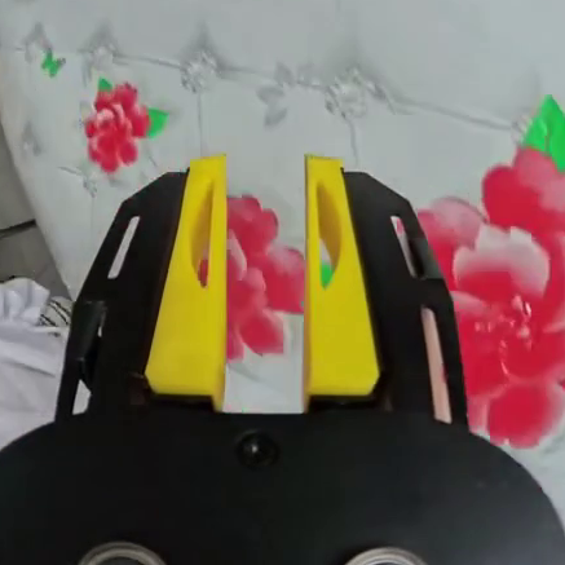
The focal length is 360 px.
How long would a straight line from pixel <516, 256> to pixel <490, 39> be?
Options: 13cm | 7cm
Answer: 13cm
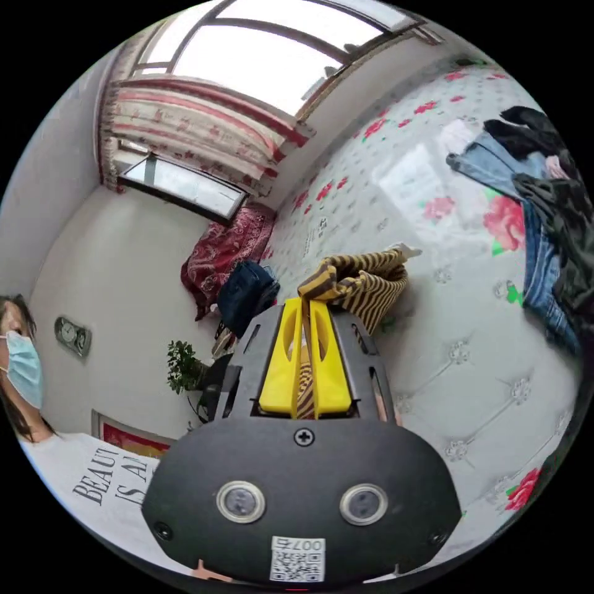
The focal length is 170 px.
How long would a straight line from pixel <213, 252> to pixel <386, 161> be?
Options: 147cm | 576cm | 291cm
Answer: 147cm
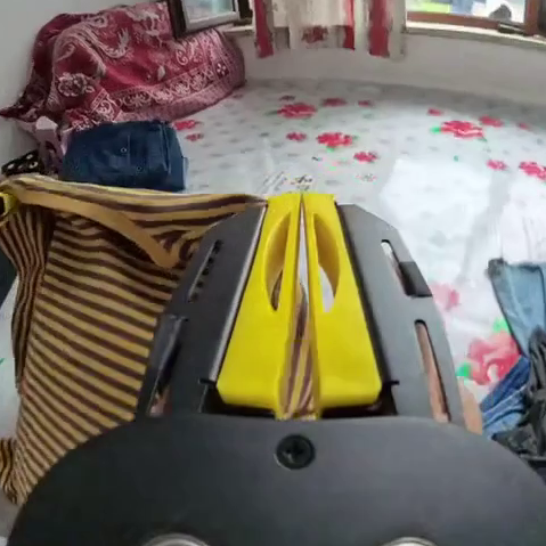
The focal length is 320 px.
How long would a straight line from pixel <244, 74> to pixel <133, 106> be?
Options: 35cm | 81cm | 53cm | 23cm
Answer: 81cm
